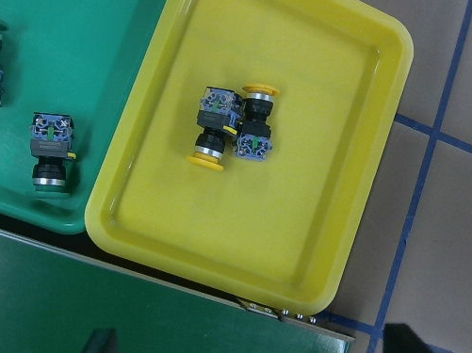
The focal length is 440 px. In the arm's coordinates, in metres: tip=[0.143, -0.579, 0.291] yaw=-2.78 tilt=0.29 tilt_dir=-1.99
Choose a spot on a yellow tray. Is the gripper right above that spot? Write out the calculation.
Yellow tray: at (262, 232)
Spot straight below the gripper: (173, 265)
Offset right in the picture ~ 0.097 m
Offset up in the picture ~ 0.028 m
Picture right, in the arm's axes = (cos(yaw), sin(yaw)) = (cos(-2.78), sin(-2.78)) = (-0.935, -0.354)
Picture up, in the arm's axes = (-sin(yaw), cos(yaw)) = (0.354, -0.935)
Move = offset right * picture right + offset up * picture up = 0.097 * (-0.935, -0.354) + 0.028 * (0.354, -0.935) = (-0.081, -0.061) m
Goal = tip + move = (0.143, -0.579) + (-0.081, -0.061) = (0.062, -0.640) m
Length of the move = sqrt((-0.081)**2 + (-0.061)**2) = 0.101 m
Lined up (within 0.02 m)? 0.101 >= 0.02, so no
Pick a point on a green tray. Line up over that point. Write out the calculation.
Green tray: at (79, 12)
Spot straight below the gripper: (173, 265)
Offset right in the picture ~ -0.088 m
Offset up in the picture ~ 0.248 m
Picture right, in the arm's axes = (cos(yaw), sin(yaw)) = (cos(-2.78), sin(-2.78)) = (-0.935, -0.354)
Picture up, in the arm's axes = (-sin(yaw), cos(yaw)) = (0.354, -0.935)
Move = offset right * picture right + offset up * picture up = -0.088 * (-0.935, -0.354) + 0.248 * (0.354, -0.935) = (0.170, -0.201) m
Goal = tip + move = (0.143, -0.579) + (0.170, -0.201) = (0.313, -0.780) m
Length of the move = sqrt(0.170**2 + (-0.201)**2) = 0.263 m
Lined up already (within 0.02 m)? 0.263 >= 0.02, so no
